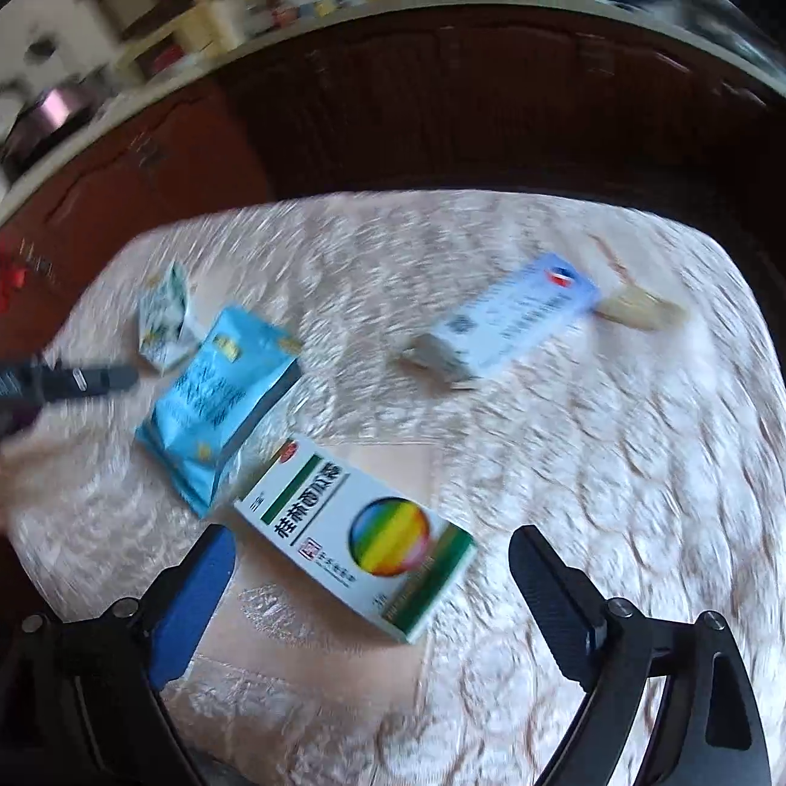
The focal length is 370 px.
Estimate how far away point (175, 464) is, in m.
0.188
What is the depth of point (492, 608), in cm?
15.1
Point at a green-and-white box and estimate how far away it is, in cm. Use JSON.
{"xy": [378, 549], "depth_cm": 15.3}
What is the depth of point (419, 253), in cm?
28.5
